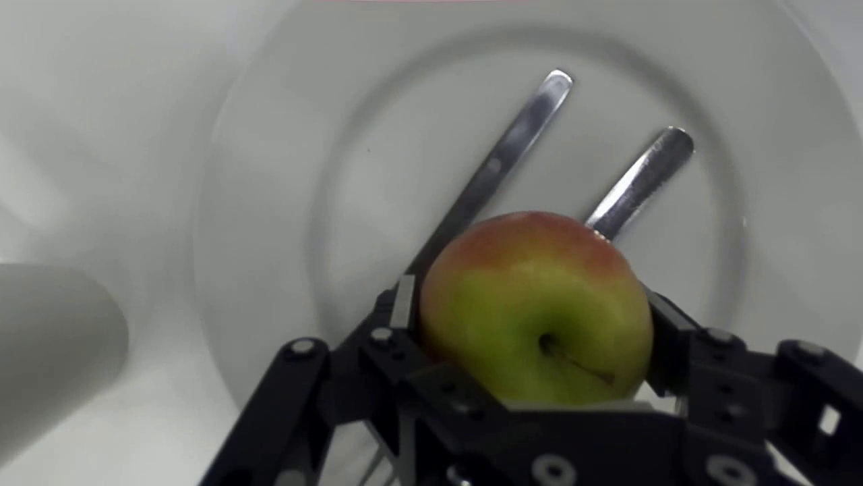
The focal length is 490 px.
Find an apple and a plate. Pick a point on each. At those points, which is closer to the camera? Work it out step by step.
Apple: at (534, 311), depth ≈ 12.6 cm
Plate: at (381, 92), depth ≈ 20.2 cm
Comparison: 12.6 < 20.2
Closer to the camera: apple
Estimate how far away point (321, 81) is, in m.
0.197
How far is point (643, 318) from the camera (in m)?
0.130
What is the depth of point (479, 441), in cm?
8.4
